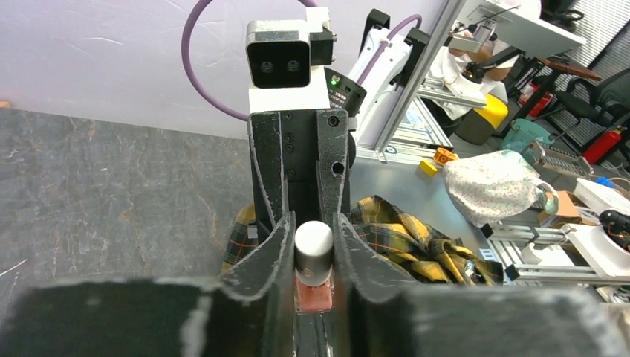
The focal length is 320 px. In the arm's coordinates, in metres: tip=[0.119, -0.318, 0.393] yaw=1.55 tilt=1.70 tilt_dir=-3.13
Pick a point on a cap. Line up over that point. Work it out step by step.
Cap: pixel (313, 249)
Spot straight below the gripper: below the picture
Gap right in the picture ≈ -0.004 m
Gap up in the picture ≈ -0.026 m, after correcting for the viewing angle (in raw pixels, the point is above the landing spot)
Picture right, in the arm's axes = (cos(yaw), sin(yaw)) = (cos(1.55), sin(1.55)) = (0.021, 1.000)
Picture up, in the arm's axes = (-sin(yaw), cos(yaw)) = (-1.000, 0.021)
Move = gap right × picture right + gap up × picture up = -0.004 × (0.021, 1.000) + (-0.026) × (-1.000, 0.021) = (0.026, -0.005) m
Target = tip + move = (0.119, -0.318) + (0.026, -0.005) = (0.145, -0.323) m
Distance to move = √(0.026² + (-0.005)²) = 0.026 m
Lined up already (within 0.02 m)? 0.026 ≥ 0.02, so no
